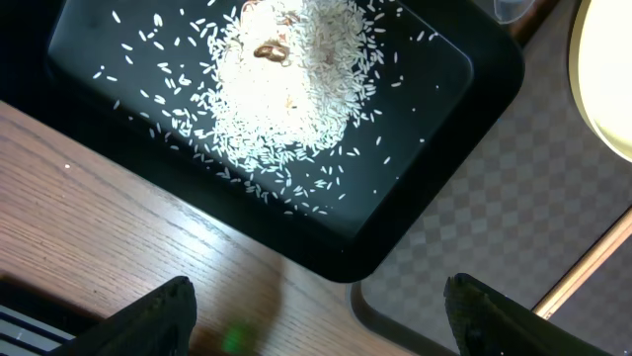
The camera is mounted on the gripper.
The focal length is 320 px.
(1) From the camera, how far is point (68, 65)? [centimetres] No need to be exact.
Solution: 21
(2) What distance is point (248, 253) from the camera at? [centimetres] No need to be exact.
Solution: 26
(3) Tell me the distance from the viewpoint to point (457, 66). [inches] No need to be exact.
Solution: 9
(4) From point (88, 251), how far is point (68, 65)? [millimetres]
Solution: 142
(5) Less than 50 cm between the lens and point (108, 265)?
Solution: Yes.
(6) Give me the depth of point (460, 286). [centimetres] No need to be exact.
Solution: 8
